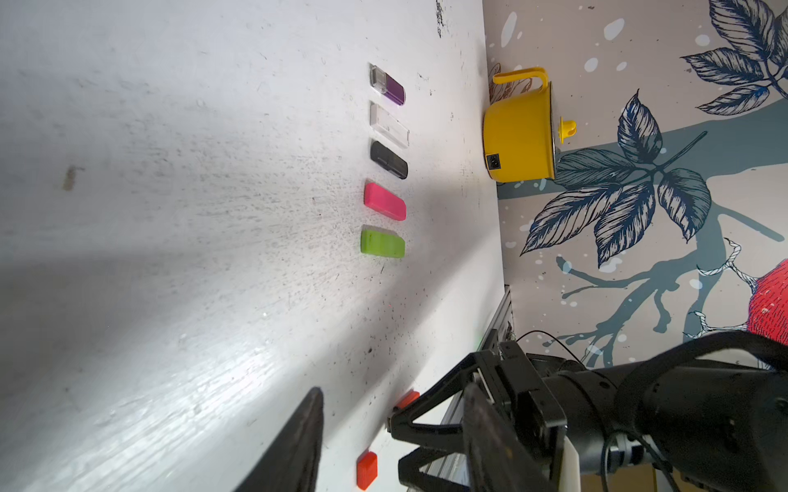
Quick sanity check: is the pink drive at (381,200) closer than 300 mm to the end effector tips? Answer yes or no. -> Yes
